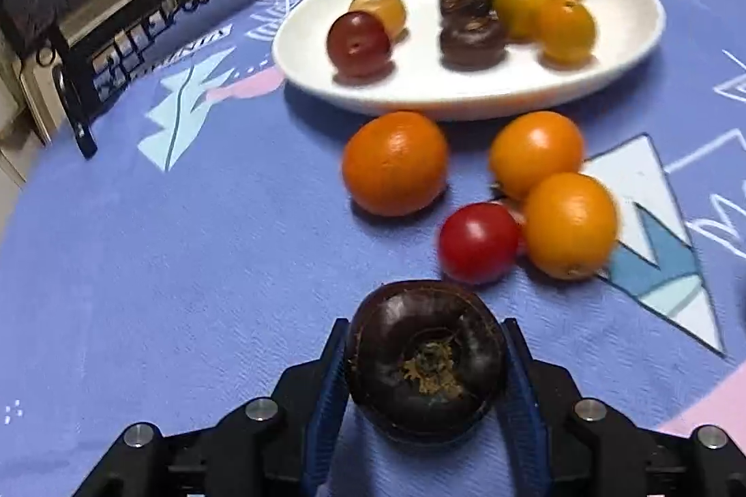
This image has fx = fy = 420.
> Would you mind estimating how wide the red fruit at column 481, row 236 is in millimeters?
28
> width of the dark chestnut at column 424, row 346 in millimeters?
39
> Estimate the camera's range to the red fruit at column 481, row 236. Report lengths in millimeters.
139
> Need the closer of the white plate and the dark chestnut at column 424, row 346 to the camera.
dark chestnut
